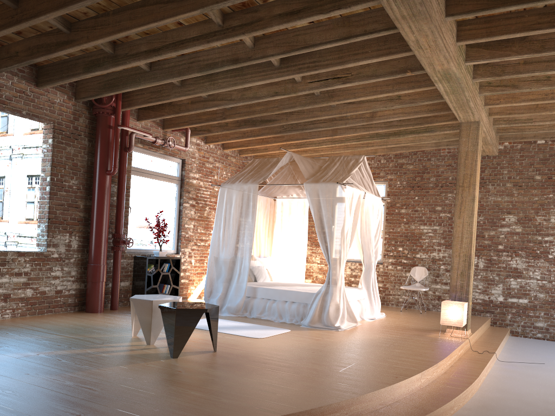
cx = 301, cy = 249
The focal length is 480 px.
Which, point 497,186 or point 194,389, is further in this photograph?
point 497,186

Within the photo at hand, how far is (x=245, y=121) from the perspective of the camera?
838 centimetres

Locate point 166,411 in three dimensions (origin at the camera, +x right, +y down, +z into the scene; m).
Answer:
(-0.90, 1.09, 3.19)

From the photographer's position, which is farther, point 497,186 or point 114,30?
point 497,186

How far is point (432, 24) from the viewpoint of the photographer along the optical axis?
410 centimetres

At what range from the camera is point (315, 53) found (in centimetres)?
580

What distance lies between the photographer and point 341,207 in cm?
693

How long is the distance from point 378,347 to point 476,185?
289cm

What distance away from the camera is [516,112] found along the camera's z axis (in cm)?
743

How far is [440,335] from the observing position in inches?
271

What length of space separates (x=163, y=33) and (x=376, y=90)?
2.90 meters

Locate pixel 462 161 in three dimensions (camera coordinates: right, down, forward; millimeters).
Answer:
(2359, -1294, 7009)

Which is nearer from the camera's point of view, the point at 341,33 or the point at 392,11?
the point at 392,11

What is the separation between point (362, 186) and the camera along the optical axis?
835cm

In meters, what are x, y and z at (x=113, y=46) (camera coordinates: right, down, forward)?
(-2.25, -2.41, 5.70)

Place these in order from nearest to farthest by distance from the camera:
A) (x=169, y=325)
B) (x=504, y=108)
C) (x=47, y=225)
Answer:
(x=169, y=325) < (x=47, y=225) < (x=504, y=108)

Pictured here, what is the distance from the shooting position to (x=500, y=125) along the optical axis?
26.5ft

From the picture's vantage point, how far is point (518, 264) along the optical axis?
9.02 m

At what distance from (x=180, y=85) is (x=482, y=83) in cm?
421

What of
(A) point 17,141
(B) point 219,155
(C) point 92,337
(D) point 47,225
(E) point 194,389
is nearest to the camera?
(E) point 194,389

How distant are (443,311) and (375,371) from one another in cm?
251

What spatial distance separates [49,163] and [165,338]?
317cm

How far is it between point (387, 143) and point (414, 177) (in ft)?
3.17
